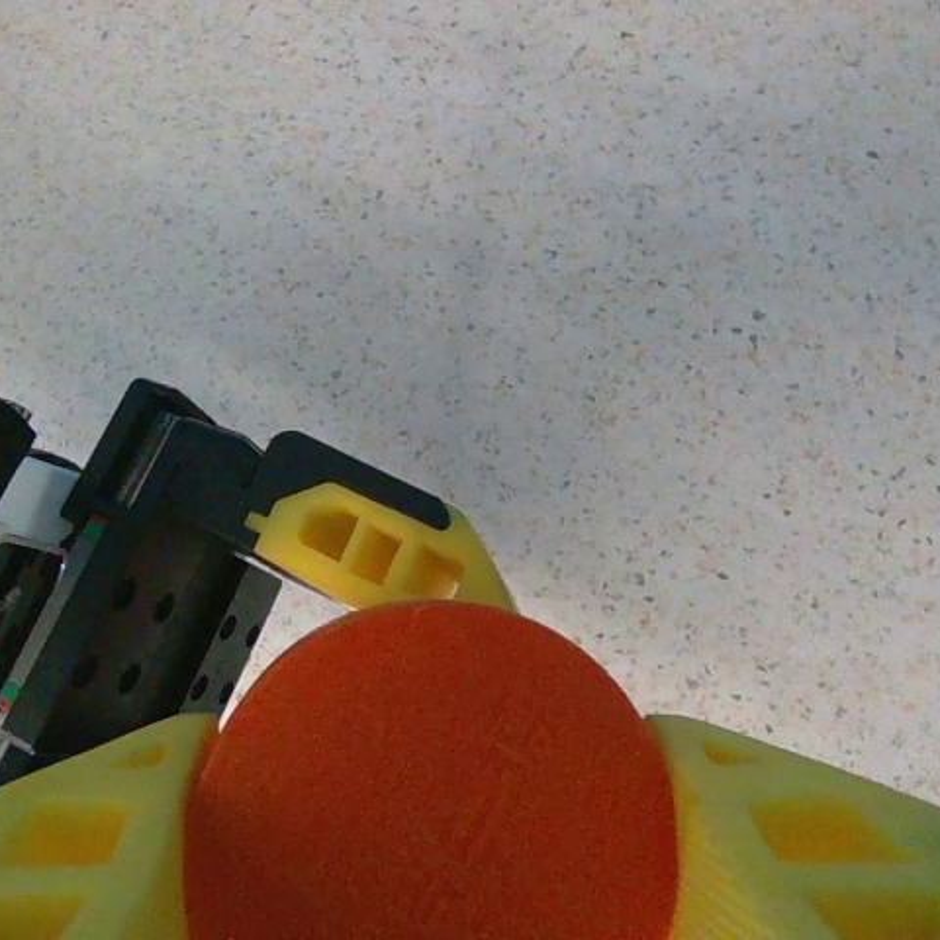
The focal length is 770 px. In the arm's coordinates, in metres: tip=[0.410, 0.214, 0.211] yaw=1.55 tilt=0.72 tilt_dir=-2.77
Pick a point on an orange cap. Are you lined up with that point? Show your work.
Orange cap: pixel (437, 774)
Going straight down, the gripper lands at: (437, 762)
Offset right in the picture ≈ 0.006 m
Offset up in the picture ≈ 0.001 m
Picture right, in the arm's axes = (cos(yaw), sin(yaw)) = (cos(1.55), sin(1.55)) = (0.021, 1.000)
Picture up, in the arm's axes = (-sin(yaw), cos(yaw)) = (-1.000, 0.021)
Move = offset right × picture right + offset up × picture up = 0.006 × (0.021, 1.000) + 0.001 × (-1.000, 0.021) = (-0.001, 0.006) m
Target = tip + move = (0.410, 0.214) + (-0.001, 0.006) = (0.409, 0.220) m
Distance to move = √((-0.001)² + 0.006²) = 0.006 m
Lined up (within 0.02 m)? 0.006 < 0.02, so yes
